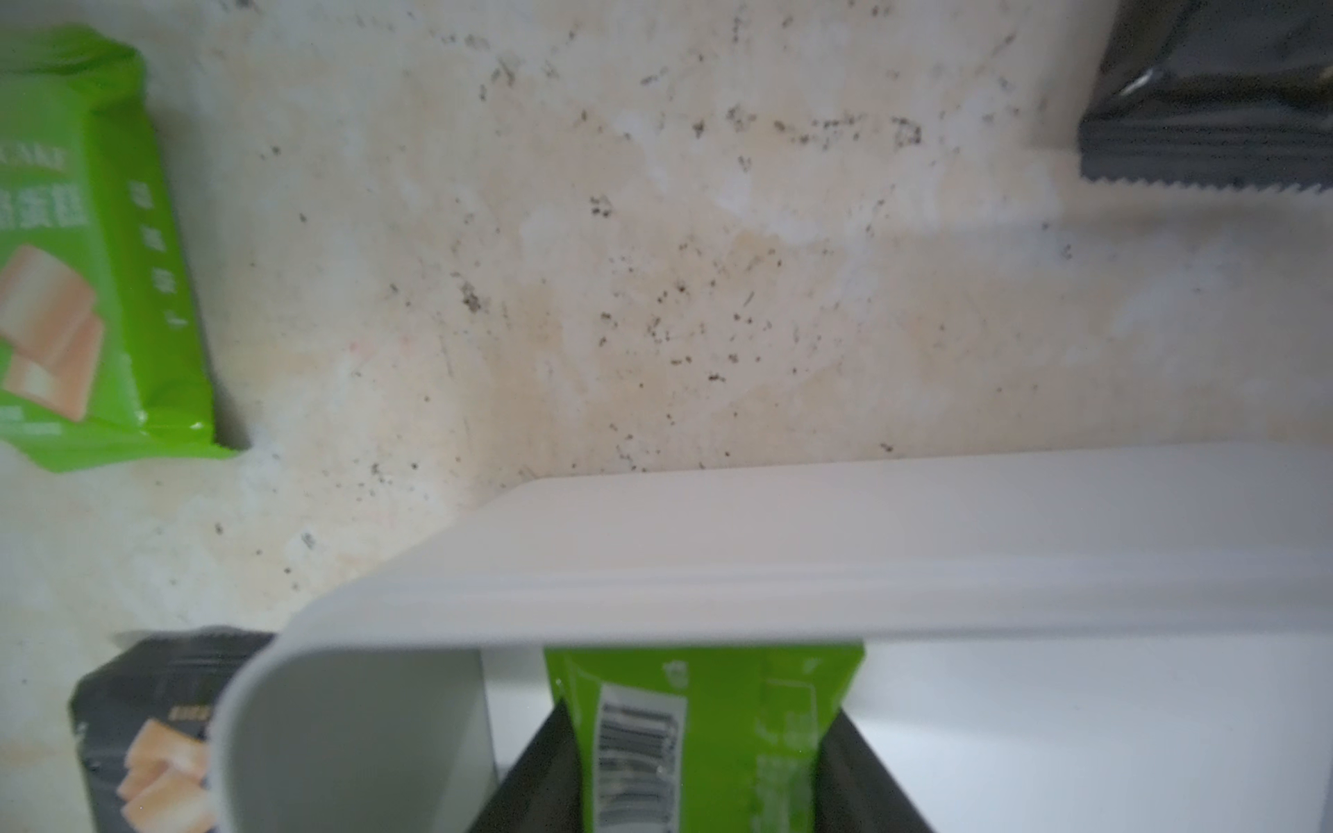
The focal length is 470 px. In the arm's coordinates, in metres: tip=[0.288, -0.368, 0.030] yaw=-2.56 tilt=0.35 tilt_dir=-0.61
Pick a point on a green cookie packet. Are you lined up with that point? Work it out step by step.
Green cookie packet: at (721, 685)
Going straight down, the gripper lands at: (674, 691)
Offset right in the image ≈ 0.010 m
Offset up in the image ≈ 0.019 m
Image right, in the arm's axes = (cos(yaw), sin(yaw)) = (cos(-2.56), sin(-2.56)) = (-0.836, -0.549)
Image up, in the arm's axes = (-sin(yaw), cos(yaw)) = (0.549, -0.836)
Move = offset right × image right + offset up × image up = 0.010 × (-0.836, -0.549) + 0.019 × (0.549, -0.836) = (0.002, -0.021) m
New position = tip + move = (0.288, -0.368) + (0.002, -0.021) = (0.290, -0.389) m
Distance to move = √(0.002² + (-0.021)²) = 0.021 m
Lined up (within 0.02 m)? 0.021 ≥ 0.02, so no
